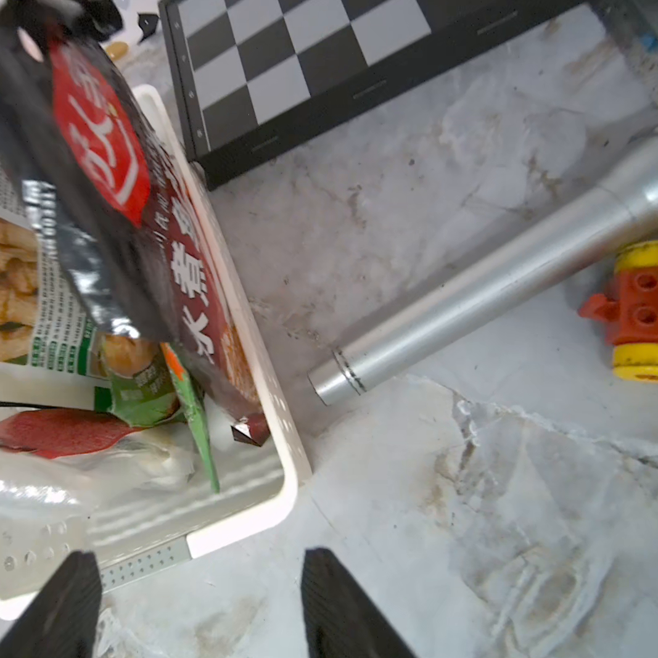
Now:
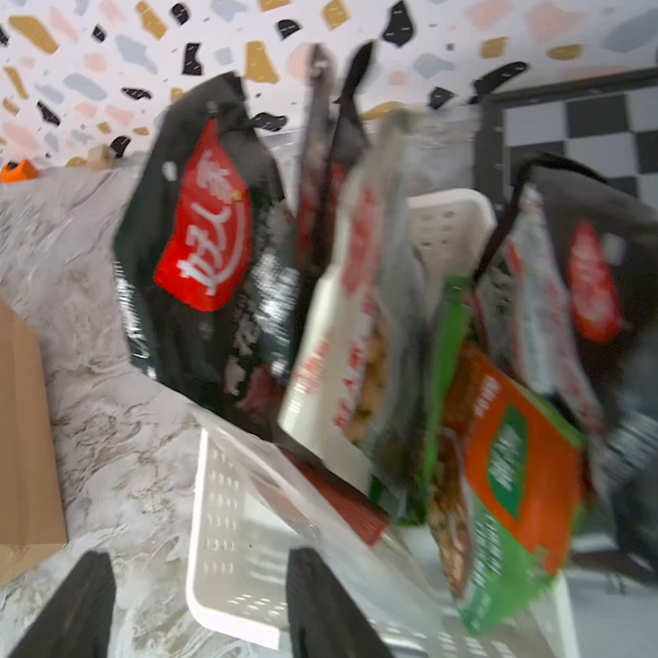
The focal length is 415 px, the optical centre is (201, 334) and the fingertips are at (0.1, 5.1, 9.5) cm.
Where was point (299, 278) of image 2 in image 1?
out of view
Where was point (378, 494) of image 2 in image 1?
[108, 403]
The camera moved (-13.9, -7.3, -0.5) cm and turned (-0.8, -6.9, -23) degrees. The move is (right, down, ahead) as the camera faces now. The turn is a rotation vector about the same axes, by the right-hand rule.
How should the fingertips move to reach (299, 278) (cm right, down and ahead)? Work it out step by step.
In image 1: out of view, so can't triangulate
Depth by eye ≈ 15.2 cm
Right of the camera ≈ 3.6 cm
Down from the camera ≈ -1.9 cm
Offset = (right, down, depth) - fingertips = (3.6, -1.9, 15.2) - (0.1, 5.1, 9.5) = (3.5, -7.0, 5.7) cm
Between the fingers? no
